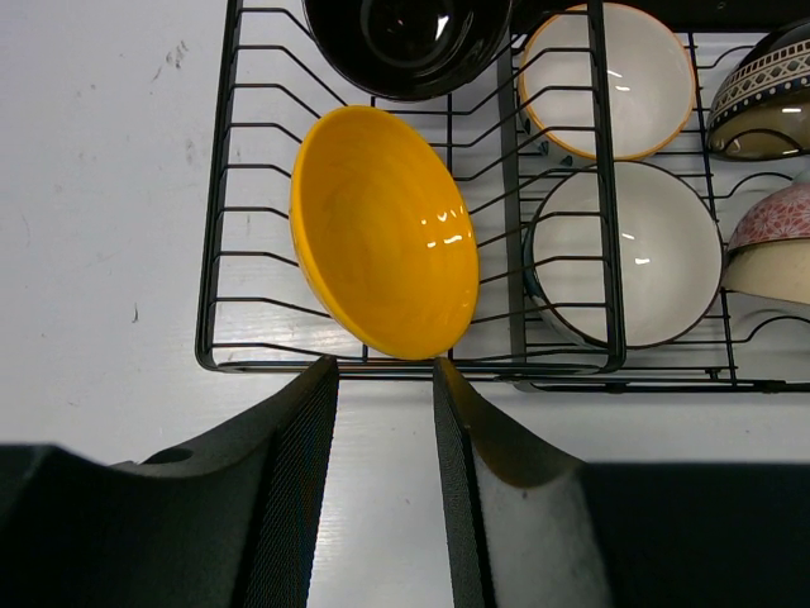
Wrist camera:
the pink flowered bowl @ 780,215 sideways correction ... 0.225 meters to the right
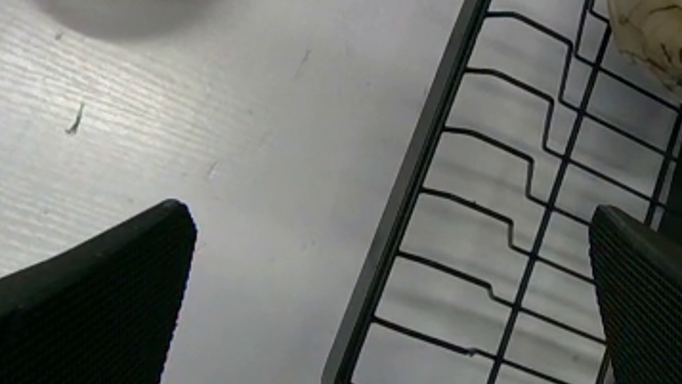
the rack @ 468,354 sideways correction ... 0.031 meters to the right
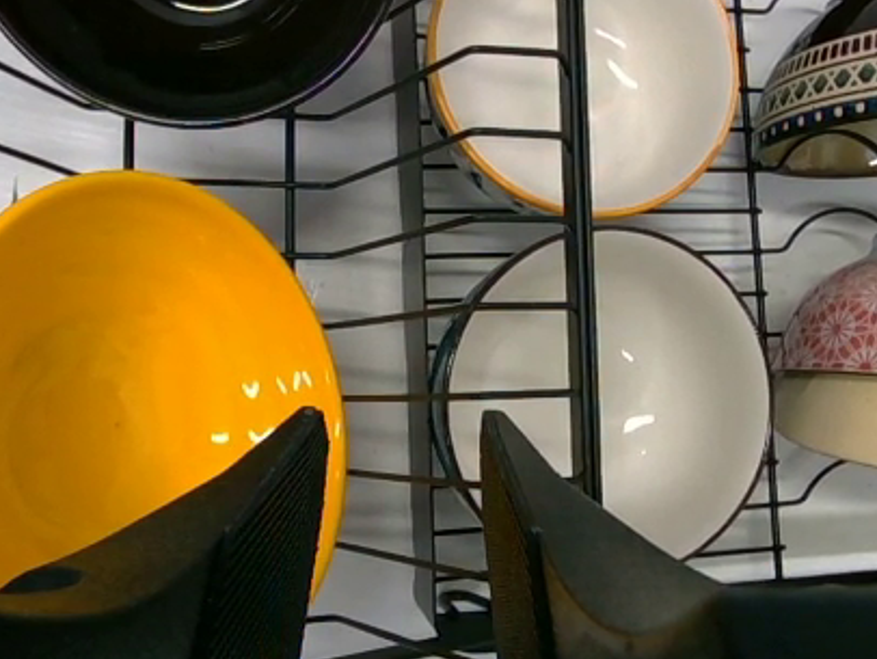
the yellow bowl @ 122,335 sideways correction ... 0.077 meters to the left
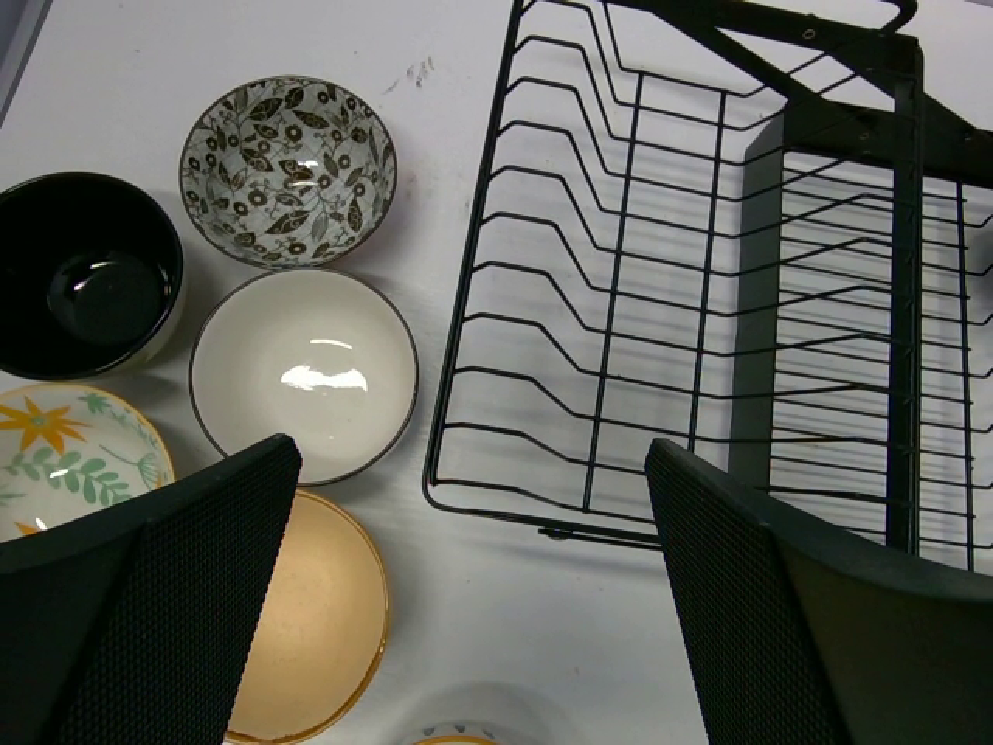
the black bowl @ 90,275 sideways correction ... 0.234 meters to the left
